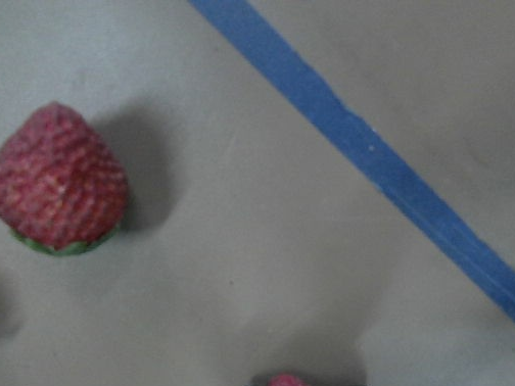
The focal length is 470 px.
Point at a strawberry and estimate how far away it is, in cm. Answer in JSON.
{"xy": [56, 184], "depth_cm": 10.5}
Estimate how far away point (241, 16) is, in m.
0.12
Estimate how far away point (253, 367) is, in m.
0.15
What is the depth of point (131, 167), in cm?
13.2
